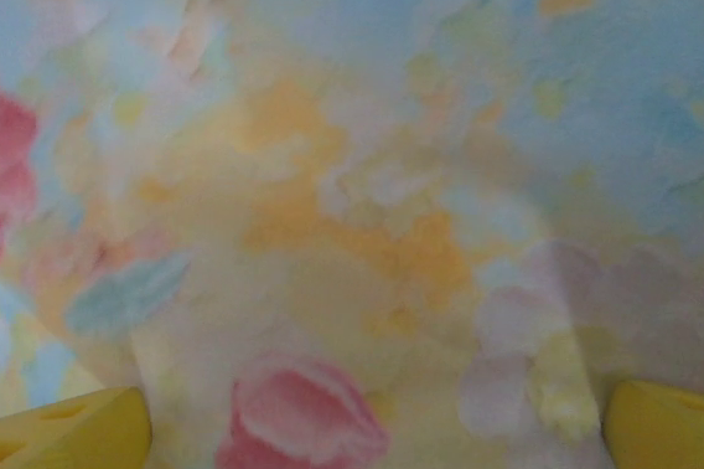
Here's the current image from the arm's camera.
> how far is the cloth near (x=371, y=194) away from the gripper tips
~4.3 cm
